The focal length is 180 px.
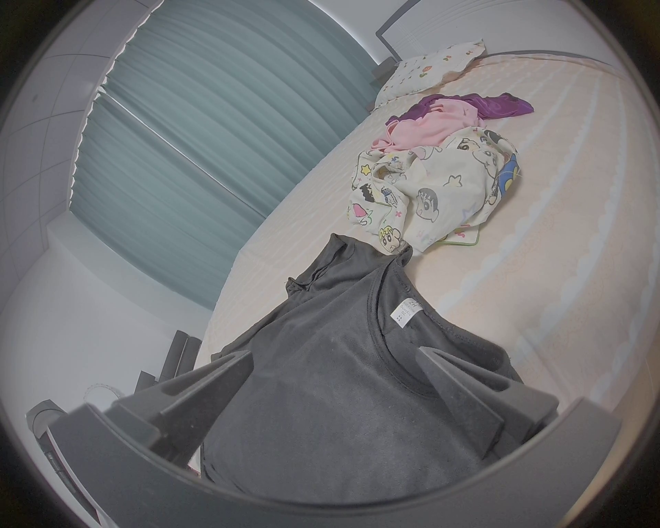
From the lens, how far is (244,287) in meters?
0.676

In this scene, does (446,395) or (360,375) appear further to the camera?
(360,375)

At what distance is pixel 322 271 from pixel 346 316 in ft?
0.360

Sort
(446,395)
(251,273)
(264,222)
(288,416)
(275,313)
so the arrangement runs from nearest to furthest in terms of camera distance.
(446,395), (288,416), (275,313), (251,273), (264,222)

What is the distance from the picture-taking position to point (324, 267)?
0.315 metres

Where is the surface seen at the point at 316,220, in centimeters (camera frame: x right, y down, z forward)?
(-3.8, -12.9, 51.0)

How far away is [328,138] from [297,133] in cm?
26.2

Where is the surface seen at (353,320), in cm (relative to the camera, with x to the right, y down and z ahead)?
(3.0, 6.9, 21.2)

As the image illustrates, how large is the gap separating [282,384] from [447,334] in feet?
0.789

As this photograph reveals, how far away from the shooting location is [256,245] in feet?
3.214

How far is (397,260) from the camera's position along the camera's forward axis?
18.2cm

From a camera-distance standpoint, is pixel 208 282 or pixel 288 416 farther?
pixel 208 282

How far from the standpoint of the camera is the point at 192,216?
147.1 cm

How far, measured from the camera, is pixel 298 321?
0.961 ft

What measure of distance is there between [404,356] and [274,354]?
0.777 ft

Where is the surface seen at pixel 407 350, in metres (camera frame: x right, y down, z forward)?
(0.074, 0.081, 0.150)

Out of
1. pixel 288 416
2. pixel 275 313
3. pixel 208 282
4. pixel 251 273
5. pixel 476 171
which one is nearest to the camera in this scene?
pixel 476 171

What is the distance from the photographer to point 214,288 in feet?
6.673

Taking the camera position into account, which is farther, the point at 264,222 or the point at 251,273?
the point at 264,222

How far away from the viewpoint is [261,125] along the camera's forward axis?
1.166 metres

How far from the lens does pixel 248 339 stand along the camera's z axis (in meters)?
0.386

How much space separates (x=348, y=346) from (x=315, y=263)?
0.188m

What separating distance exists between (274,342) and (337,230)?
0.264 metres
